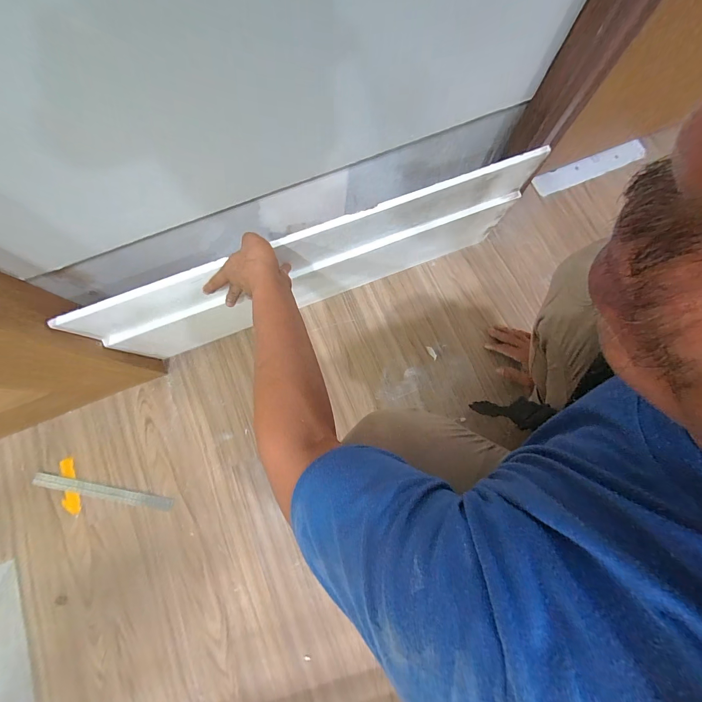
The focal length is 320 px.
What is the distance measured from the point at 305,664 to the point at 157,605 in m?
0.30

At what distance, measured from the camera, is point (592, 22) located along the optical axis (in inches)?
14.59

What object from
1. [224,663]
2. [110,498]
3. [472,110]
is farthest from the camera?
[110,498]

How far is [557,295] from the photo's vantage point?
372 mm

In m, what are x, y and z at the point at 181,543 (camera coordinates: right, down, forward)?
(-0.331, 0.377, 0.626)

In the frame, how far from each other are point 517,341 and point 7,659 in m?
1.15

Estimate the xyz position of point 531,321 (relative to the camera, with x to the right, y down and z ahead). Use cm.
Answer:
(38.8, -6.3, 68.9)

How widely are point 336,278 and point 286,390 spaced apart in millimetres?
371

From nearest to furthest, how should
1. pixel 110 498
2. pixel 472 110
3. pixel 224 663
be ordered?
pixel 472 110 → pixel 224 663 → pixel 110 498

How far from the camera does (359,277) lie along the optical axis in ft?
2.26

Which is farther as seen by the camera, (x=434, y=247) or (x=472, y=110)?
(x=434, y=247)

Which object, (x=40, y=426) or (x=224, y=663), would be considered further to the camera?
(x=40, y=426)

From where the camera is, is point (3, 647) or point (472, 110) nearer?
point (472, 110)

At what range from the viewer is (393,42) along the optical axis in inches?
13.70

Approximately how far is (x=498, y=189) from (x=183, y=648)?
993 millimetres

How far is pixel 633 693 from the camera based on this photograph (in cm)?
9.9

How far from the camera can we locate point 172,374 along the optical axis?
69.6 centimetres

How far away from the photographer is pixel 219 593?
606mm

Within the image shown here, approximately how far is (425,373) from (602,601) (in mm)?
576

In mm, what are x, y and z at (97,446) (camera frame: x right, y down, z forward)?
(-526, 199, 664)

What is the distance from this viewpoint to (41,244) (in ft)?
1.28

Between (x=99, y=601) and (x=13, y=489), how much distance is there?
0.29m

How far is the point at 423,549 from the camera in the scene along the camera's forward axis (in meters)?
0.16
